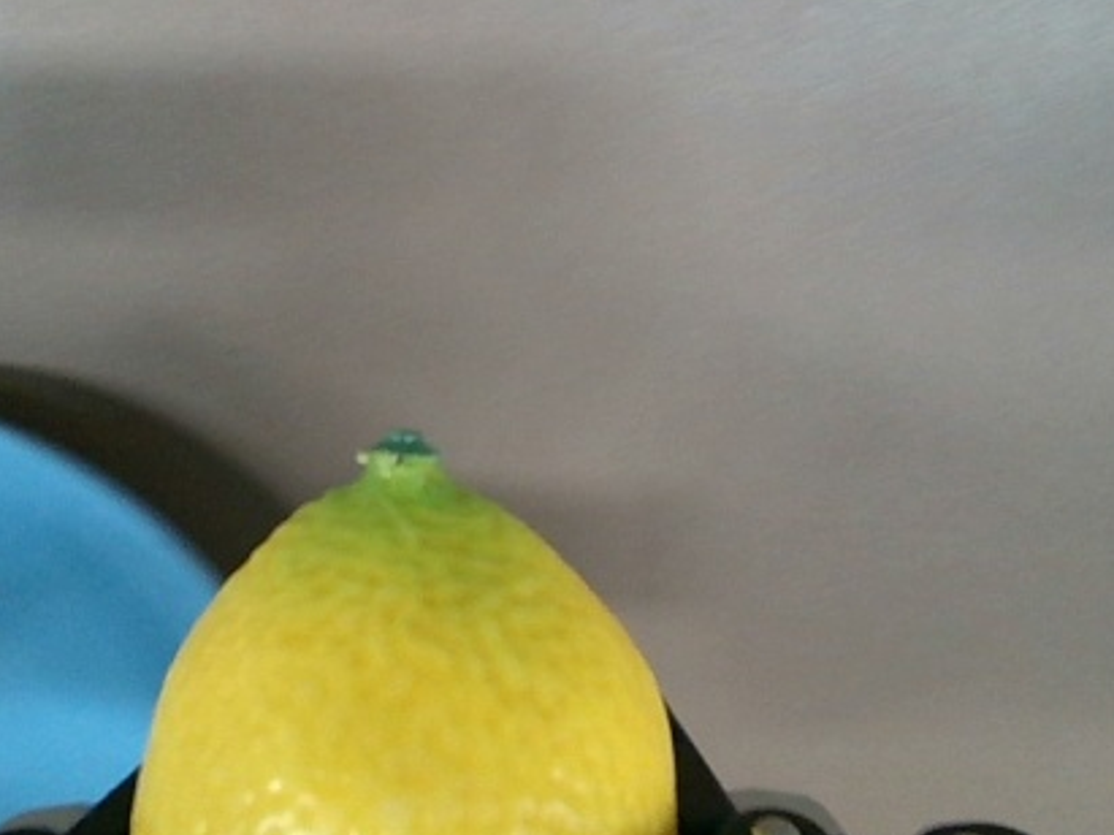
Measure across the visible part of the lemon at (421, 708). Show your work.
True size ≈ 5.5 cm
Opposite edges: (158, 708), (662, 708)
Apparent size = 662 - 158 = 504 px
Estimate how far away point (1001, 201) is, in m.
0.210
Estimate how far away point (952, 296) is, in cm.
21.6
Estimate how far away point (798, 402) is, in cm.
22.3
